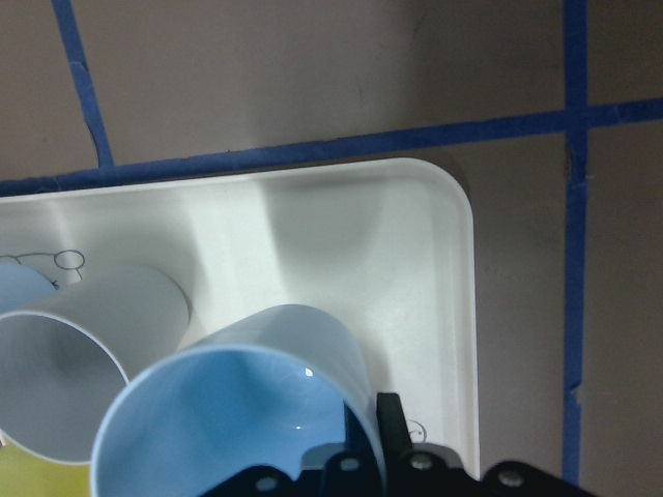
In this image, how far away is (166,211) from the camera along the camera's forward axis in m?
0.23

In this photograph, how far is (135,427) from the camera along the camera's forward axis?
0.15 meters

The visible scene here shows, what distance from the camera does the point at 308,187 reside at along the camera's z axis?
0.22 meters

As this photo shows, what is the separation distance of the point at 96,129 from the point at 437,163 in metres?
0.15

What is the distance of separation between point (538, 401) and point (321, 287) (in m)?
0.12

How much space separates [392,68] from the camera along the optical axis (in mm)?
199

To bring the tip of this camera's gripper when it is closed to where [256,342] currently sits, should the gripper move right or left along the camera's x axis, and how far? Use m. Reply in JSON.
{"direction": "left", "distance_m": 0.036}

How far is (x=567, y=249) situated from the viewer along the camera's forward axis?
216mm

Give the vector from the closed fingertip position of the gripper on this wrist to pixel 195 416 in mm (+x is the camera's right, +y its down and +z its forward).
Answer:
(-66, 6, 23)

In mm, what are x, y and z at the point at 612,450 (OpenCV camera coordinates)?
(144, 104, 247)

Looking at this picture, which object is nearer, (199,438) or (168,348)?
(199,438)

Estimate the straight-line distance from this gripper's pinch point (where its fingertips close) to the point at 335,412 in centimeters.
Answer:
6.5

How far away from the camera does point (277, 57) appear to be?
0.20m

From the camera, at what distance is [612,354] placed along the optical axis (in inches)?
9.09

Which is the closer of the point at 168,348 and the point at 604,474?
the point at 168,348

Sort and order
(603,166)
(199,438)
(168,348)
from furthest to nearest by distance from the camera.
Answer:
(168,348), (603,166), (199,438)

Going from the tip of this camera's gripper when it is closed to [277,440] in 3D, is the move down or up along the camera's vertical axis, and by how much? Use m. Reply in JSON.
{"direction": "down", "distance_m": 0.024}

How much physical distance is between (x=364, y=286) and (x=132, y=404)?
11.6 centimetres

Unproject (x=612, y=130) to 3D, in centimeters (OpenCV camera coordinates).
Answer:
(11.6, -5.0, 19.9)

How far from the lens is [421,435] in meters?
0.26

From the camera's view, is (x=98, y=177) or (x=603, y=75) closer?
(x=603, y=75)

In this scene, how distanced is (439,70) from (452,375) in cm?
14.1

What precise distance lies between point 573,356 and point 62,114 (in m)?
0.27

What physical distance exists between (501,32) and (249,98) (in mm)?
107

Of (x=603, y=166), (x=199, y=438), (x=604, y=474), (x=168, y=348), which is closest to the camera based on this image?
(x=199, y=438)

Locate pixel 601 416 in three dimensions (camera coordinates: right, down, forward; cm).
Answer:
(13.5, 8.4, 24.2)

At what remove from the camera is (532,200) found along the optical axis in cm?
21.1
